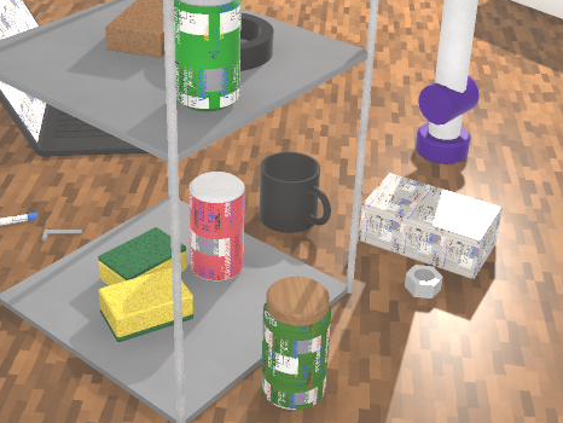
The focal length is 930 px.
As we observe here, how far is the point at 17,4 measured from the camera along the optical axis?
5.072ft

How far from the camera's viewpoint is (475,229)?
115.9cm

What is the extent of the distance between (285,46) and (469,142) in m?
0.523

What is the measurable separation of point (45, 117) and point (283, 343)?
0.708m

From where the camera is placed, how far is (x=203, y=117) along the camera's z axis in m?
0.831

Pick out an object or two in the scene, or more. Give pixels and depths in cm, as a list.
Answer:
- nut (423, 282): 113.1 cm
- can (216, 225): 108.7 cm
- sponge (139, 258): 111.3 cm

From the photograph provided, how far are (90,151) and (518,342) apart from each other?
68.4 centimetres

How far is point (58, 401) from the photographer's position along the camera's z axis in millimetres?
975

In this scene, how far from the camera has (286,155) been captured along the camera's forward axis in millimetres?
1263

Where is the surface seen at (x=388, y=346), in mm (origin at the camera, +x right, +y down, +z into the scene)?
(121, 152, 1064)

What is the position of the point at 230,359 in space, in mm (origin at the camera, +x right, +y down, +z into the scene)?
(-56, 162, 1025)

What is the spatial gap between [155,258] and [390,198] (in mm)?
318

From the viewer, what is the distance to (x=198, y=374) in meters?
1.005

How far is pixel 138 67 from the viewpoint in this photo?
3.003ft

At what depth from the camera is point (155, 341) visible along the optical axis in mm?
1045
